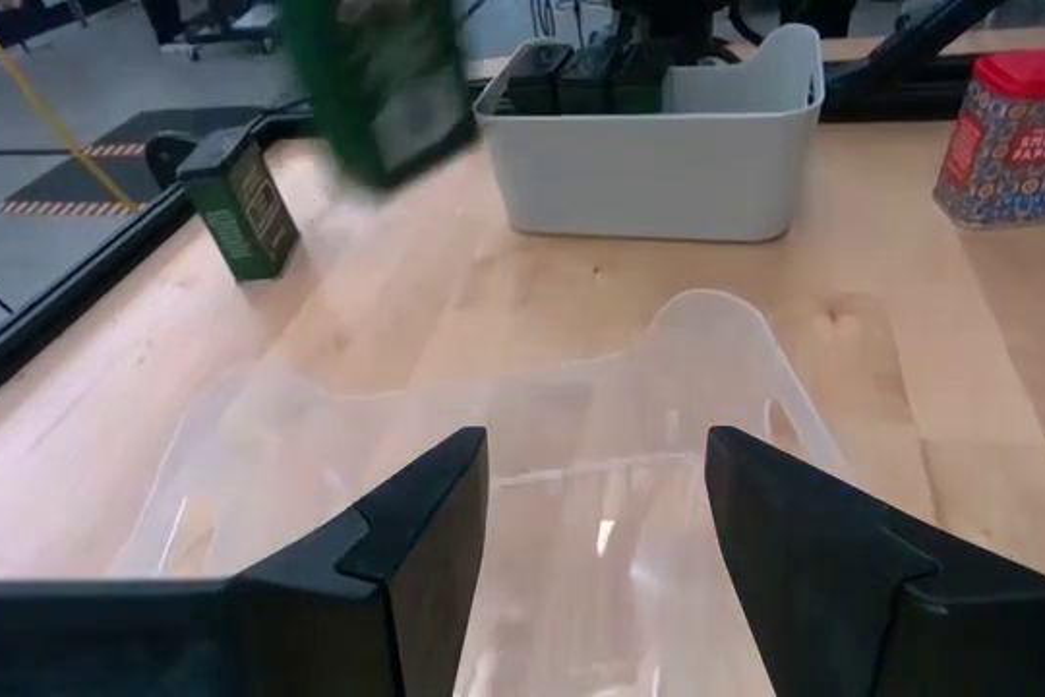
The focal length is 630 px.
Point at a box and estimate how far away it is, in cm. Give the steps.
Location: (223, 173)
Endpoints: (205, 140), (280, 271)
Size in pixels = sqrt((280 - 205)**2 + (271 - 140)**2) = 151 px
True size ~ 8.9 cm
Distance = focal length * true size / size in pixels = 630 * 8.9 / 151 = 37.1 cm
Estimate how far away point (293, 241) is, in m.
0.44
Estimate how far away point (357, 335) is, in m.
0.36
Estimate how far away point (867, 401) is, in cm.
27.5
